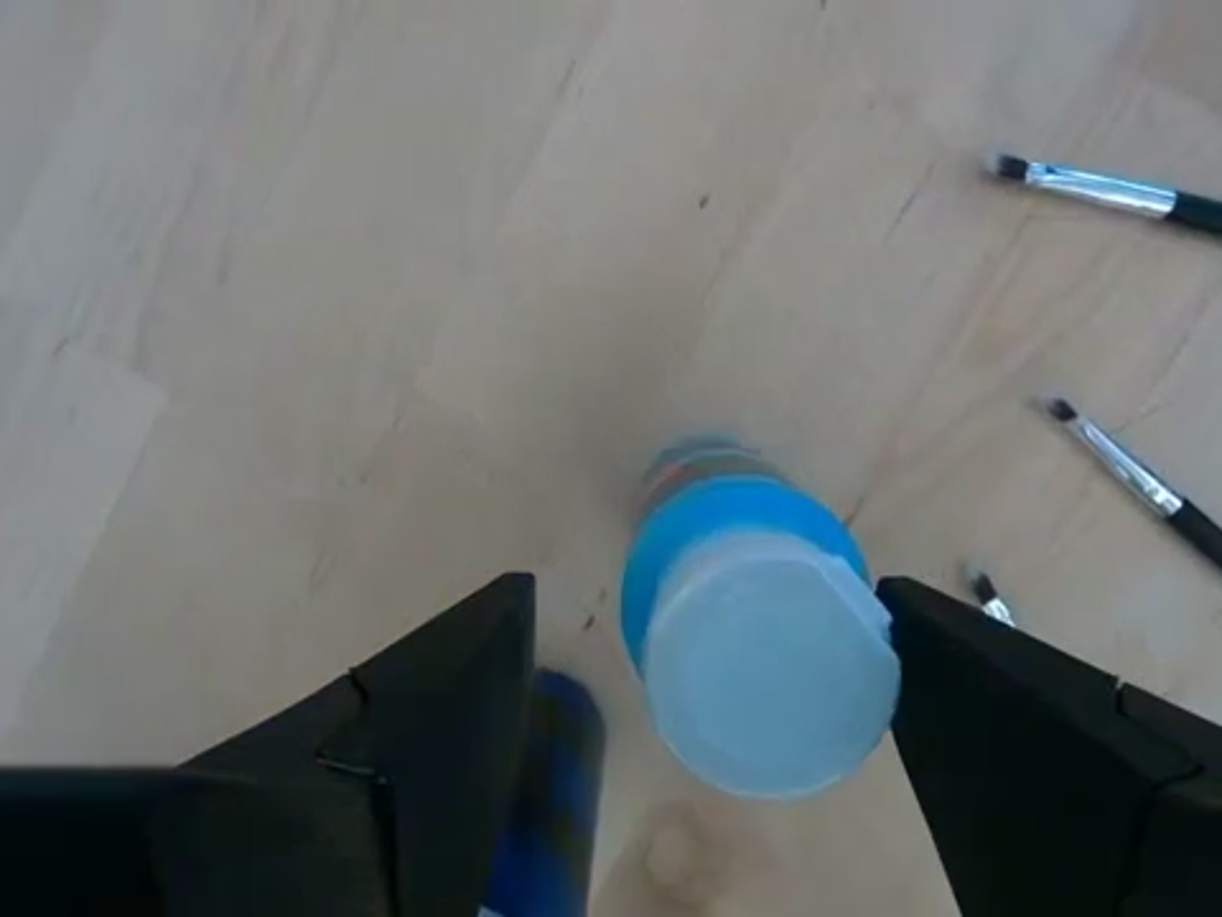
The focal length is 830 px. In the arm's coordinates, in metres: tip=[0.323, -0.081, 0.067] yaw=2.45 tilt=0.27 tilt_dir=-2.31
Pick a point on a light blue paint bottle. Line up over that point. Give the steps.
Light blue paint bottle: pixel (752, 648)
Where the gripper would land: (702, 610)
Offset right in the picture ≈ 0.002 m
Offset up in the picture ≈ 0.002 m
Picture right, in the arm's axes = (cos(yaw), sin(yaw)) = (cos(2.45), sin(2.45)) = (-0.770, 0.638)
Picture up, in the arm's axes = (-sin(yaw), cos(yaw)) = (-0.638, -0.770)
Move = offset right · picture right + offset up · picture up = 0.002 · (-0.770, 0.638) + 0.002 · (-0.638, -0.770) = (-0.003, 0.000) m
Target = tip + move = (0.323, -0.081) + (-0.003, 0.000) = (0.320, -0.081) m
Distance to move = √((-0.003)² + 0.000²) = 0.003 m
Lined up already (within 0.02 m)? 0.003 < 0.02, so yes
